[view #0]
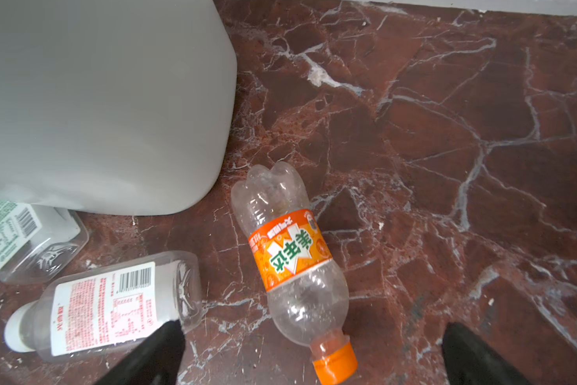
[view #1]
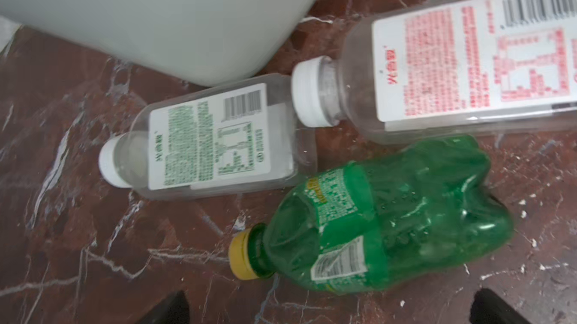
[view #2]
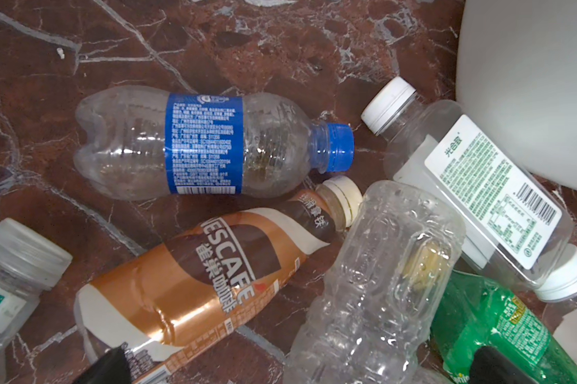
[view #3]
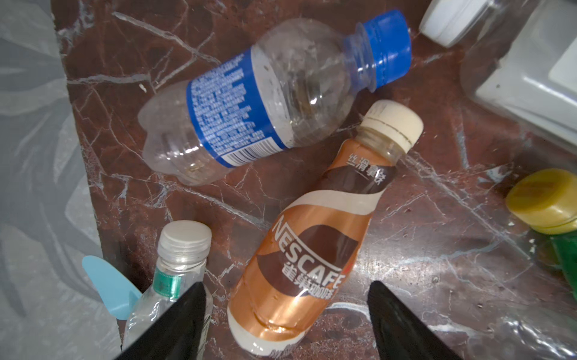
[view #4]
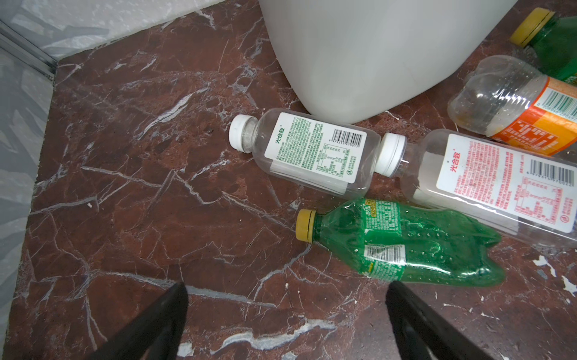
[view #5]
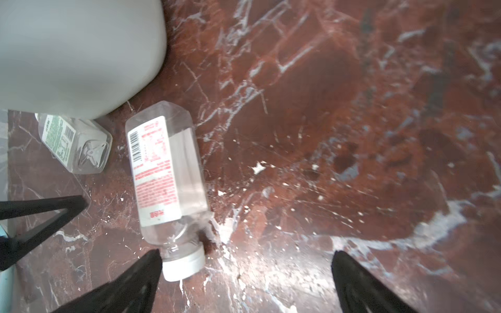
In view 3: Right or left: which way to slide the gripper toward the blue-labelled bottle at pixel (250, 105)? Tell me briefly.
Left for the blue-labelled bottle at pixel (250, 105).

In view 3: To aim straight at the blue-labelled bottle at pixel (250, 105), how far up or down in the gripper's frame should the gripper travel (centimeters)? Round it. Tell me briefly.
Looks like 7 centimeters up.

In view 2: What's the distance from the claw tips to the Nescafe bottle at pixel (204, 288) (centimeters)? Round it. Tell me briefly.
9 centimeters from the fingertips.

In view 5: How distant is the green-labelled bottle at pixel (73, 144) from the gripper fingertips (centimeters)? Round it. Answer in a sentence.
That's about 28 centimeters.

